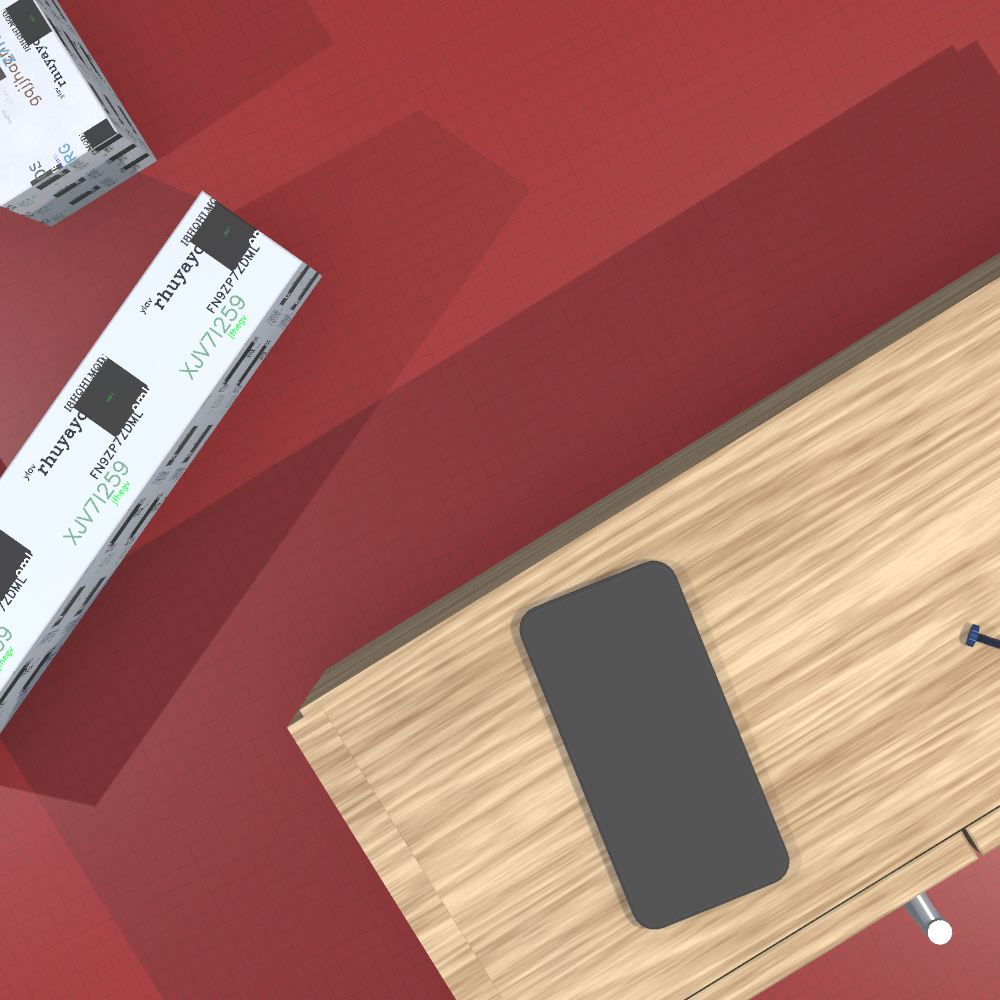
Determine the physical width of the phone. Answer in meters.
0.07 meters.

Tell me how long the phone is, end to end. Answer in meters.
0.15 meters.

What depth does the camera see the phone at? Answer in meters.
1.61 meters.

